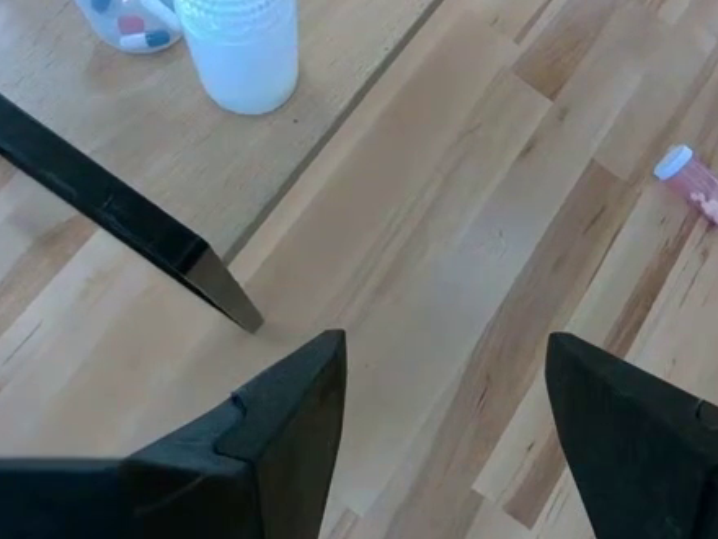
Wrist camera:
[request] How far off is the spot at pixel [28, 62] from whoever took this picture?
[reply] 7.3 inches
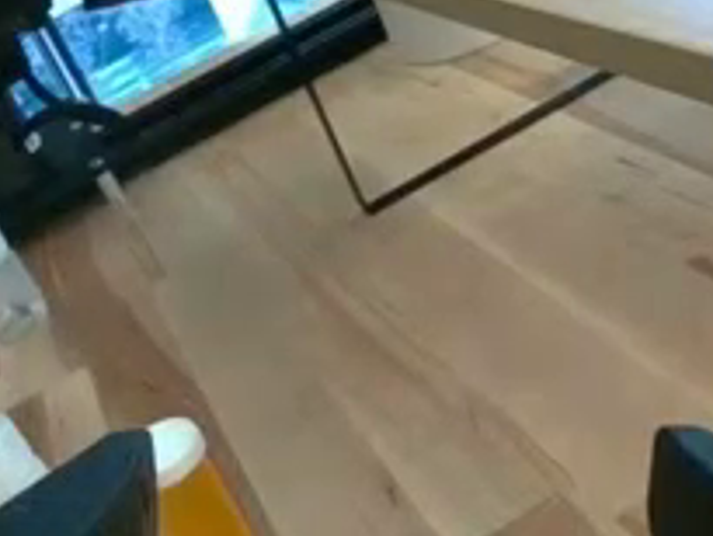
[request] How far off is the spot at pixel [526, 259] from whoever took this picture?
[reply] 18.4 inches
